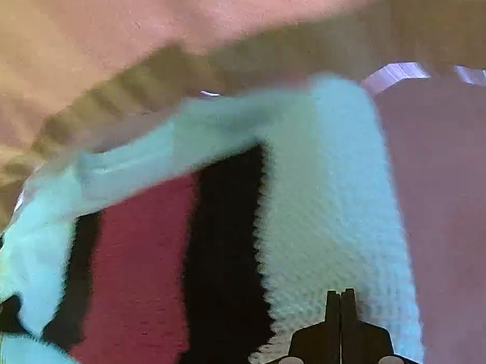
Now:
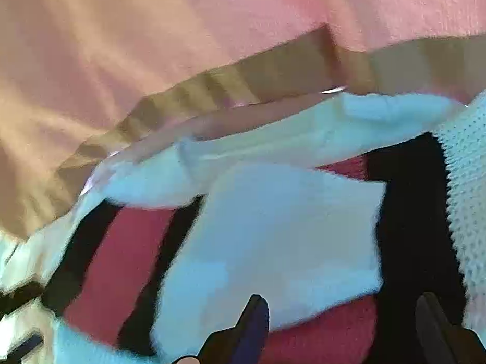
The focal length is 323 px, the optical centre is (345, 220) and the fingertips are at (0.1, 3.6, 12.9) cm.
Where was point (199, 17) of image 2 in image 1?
[73, 40]
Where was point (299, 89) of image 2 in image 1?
[175, 97]
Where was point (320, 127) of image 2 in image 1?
[176, 138]
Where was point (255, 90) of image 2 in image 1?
[137, 101]
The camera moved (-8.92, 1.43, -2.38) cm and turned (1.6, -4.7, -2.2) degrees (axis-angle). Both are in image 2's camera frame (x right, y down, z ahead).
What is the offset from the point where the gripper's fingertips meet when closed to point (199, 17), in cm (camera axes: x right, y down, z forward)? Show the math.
Same point in image 1: (73, 40)
Lens distortion: too large to triangulate
Estimated depth ≈ 21.5 cm
Right of the camera ≈ -12.4 cm
Down from the camera ≈ -17.3 cm
Offset = (right, down, depth) − fingertips = (-12.4, -17.3, 21.5) − (0.1, 3.6, 12.9) = (-12.5, -20.9, 8.6) cm
Is that point where the fingertips would close? no
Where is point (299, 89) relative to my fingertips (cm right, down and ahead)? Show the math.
Same point in image 1: (175, 97)
Lens distortion: too large to triangulate
Estimated depth ≈ 30.5 cm
Right of the camera ≈ -4.6 cm
Down from the camera ≈ -13.2 cm
Offset = (right, down, depth) − fingertips = (-4.6, -13.2, 30.5) − (0.1, 3.6, 12.9) = (-4.7, -16.8, 17.6) cm
Is that point where the fingertips would close? no
